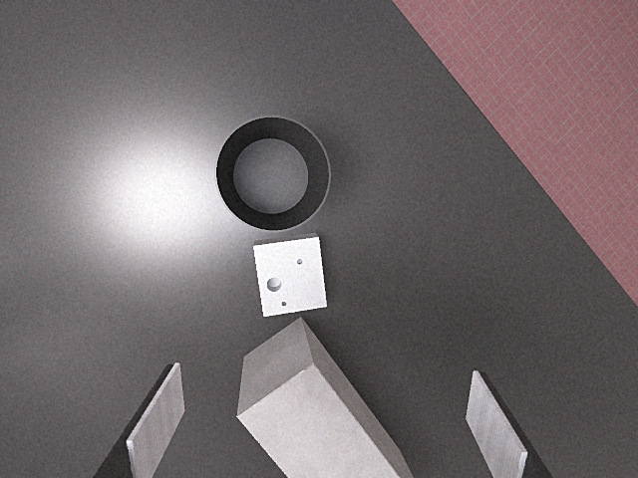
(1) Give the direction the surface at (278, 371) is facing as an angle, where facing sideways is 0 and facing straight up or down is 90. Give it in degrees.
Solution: around 0°
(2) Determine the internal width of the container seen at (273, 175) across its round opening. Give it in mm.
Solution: around 69 mm
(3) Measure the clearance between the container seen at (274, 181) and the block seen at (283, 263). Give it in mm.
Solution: around 20 mm
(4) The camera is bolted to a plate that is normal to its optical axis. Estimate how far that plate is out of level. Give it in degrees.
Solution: around 12°
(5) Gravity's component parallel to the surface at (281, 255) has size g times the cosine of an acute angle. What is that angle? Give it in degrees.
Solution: around 90°
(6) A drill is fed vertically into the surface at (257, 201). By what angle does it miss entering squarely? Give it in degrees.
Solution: around 0°
